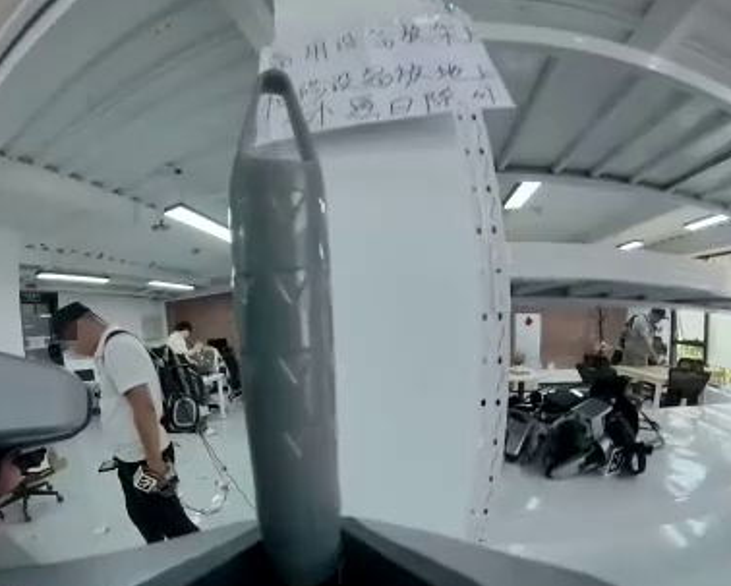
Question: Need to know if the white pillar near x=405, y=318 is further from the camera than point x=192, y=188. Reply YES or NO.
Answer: NO

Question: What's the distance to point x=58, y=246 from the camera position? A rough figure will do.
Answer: 9 feet

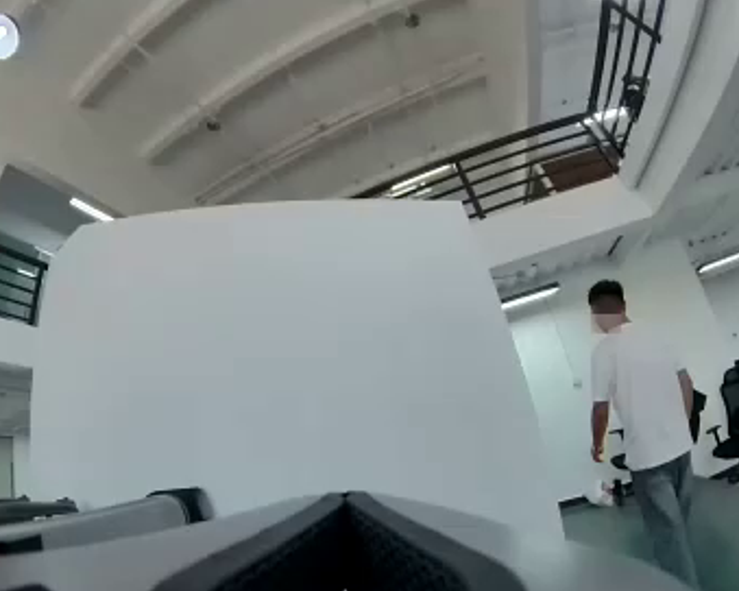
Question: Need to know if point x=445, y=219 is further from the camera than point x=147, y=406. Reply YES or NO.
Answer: NO

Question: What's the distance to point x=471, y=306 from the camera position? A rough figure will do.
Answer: 4 feet

